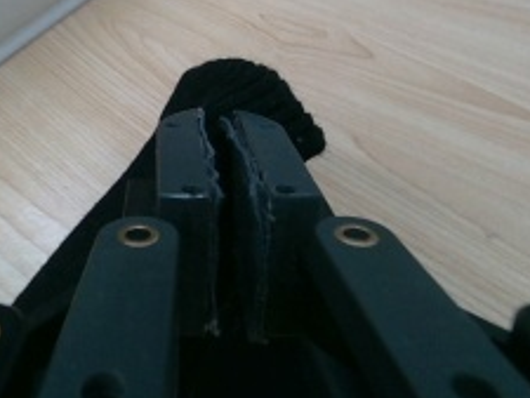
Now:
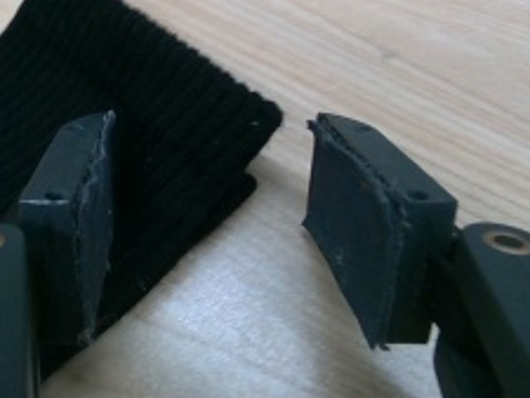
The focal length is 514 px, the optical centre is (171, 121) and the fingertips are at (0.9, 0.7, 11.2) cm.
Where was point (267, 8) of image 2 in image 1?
[388, 185]
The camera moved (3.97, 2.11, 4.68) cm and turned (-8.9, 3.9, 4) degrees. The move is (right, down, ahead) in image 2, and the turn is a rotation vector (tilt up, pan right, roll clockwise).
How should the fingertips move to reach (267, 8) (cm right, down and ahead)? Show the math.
Match in image 1: (388, 185)
Lens distortion: small
Corrected for the turn = (388, 185) rotated by (8.9, -3.9, -4) degrees = (348, 91)
Parallax in y = 91 - 8 = 83 px
Pixels from centre = 91 - 121 = -30 px
Depth = (focal length * move down - pixels from centre * move ahead) / parallax = (514 * 2.11 - (-30) * 4.68) / 83 = (1084.54 - (-140.4)) / 83 = 1224.94 / 83 = 14.8 cm
Right of the camera = (x - centre x) * depth / focal length = (267 - 171) * 14.8 / 514 = 2.8 cm
Down from the camera = (y - centre y) * depth / focal length = (8 - 121) * 14.8 / 514 = -3.3 cm
Offset = (right, down, depth) - fingertips = (2.8, -3.3, 14.8) - (0.9, 0.7, 11.2) = (1.9, -4.0, 3.6) cm
Would closing now pinch that exact spot? no
